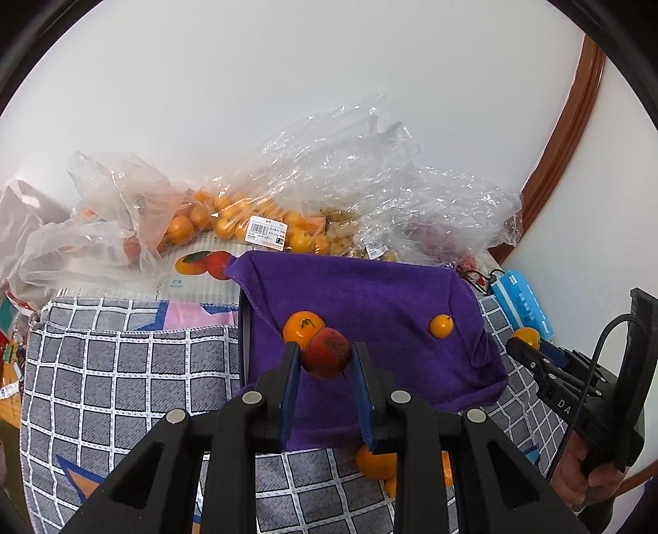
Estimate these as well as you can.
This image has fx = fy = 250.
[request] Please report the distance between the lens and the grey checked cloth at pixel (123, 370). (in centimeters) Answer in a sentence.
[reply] The grey checked cloth at pixel (123, 370) is at a depth of 18 centimeters.
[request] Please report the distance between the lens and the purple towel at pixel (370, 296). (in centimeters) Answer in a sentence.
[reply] The purple towel at pixel (370, 296) is at a depth of 33 centimeters.
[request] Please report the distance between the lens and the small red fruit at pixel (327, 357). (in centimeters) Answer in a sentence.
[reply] The small red fruit at pixel (327, 357) is at a depth of 11 centimeters.
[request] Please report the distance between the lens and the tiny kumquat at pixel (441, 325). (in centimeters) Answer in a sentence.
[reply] The tiny kumquat at pixel (441, 325) is at a depth of 30 centimeters.
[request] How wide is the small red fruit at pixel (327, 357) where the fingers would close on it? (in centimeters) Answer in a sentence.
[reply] A gripper closing on the small red fruit at pixel (327, 357) needs an opening of about 2 centimeters.
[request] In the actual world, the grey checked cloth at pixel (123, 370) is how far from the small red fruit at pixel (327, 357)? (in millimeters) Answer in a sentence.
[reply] The segment joining the grey checked cloth at pixel (123, 370) and the small red fruit at pixel (327, 357) has a length of 217 millimeters.
